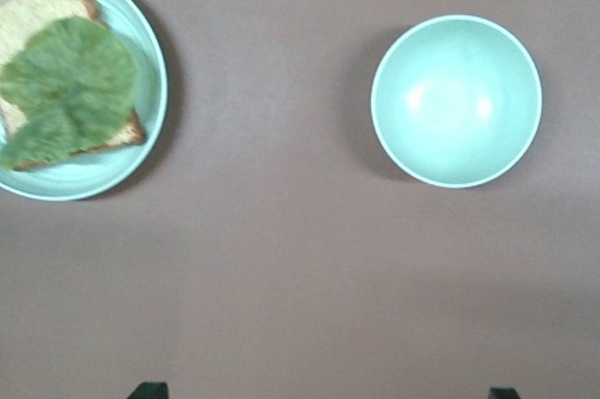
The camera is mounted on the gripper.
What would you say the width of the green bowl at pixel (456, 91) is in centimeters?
Around 13 cm.
